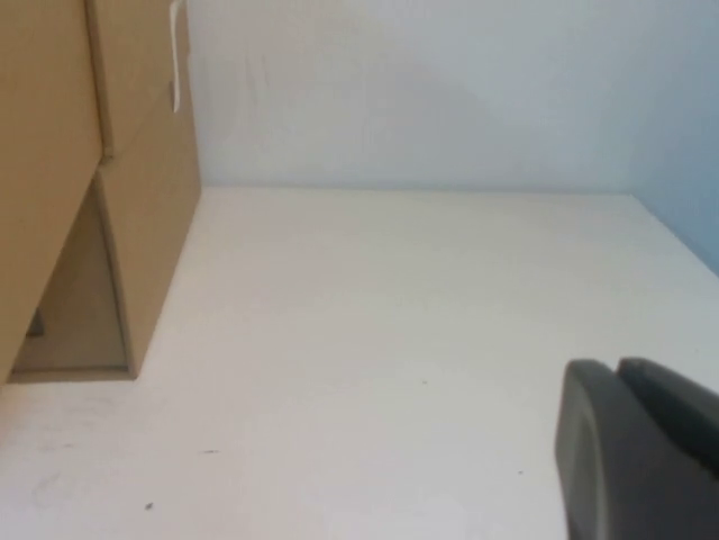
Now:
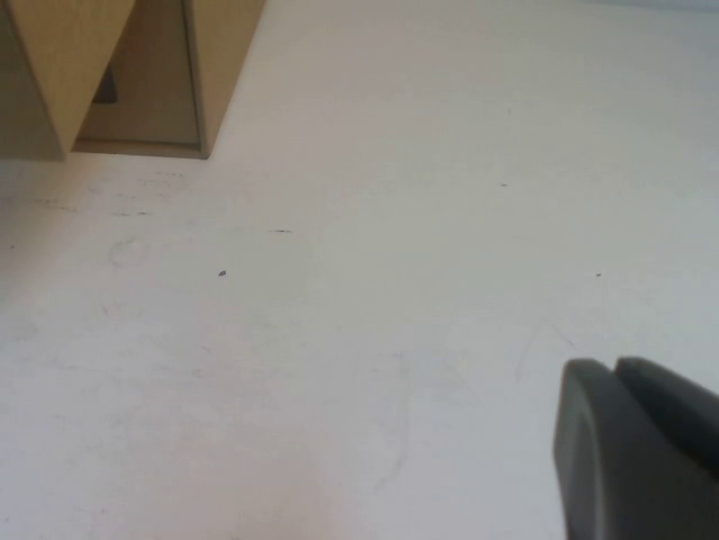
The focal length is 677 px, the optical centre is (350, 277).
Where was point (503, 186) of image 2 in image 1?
[420, 382]
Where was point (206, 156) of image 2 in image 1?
[133, 377]
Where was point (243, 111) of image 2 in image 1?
[171, 327]
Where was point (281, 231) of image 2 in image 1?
[207, 450]
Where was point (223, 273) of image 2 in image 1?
[149, 506]
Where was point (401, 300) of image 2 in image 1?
[327, 515]
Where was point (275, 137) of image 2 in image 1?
[203, 351]
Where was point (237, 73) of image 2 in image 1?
[166, 290]
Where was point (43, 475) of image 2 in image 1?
out of view
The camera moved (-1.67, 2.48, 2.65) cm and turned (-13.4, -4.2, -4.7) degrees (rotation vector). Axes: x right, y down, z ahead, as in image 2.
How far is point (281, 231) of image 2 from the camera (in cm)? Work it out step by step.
Match in image 1: (207, 450)
Lens distortion: small
Corrected for the turn = (207, 450) rotated by (13.4, 4.2, 4.7) degrees = (255, 277)
Disparity in y = 277 - 231 = 46 px
Pixels from centre = 277 - 277 = 0 px
Depth = (focal length · move down - pixels from centre · move ahead) / disparity = (677 · 2.48 - 0 · 2.65) / 46 = (1678.96 - 0) / 46 = 1678.96 / 46 = 36.5 cm
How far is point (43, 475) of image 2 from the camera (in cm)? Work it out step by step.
Match in image 1: out of view, so can't triangulate
Estimated depth ≈ 25.2 cm
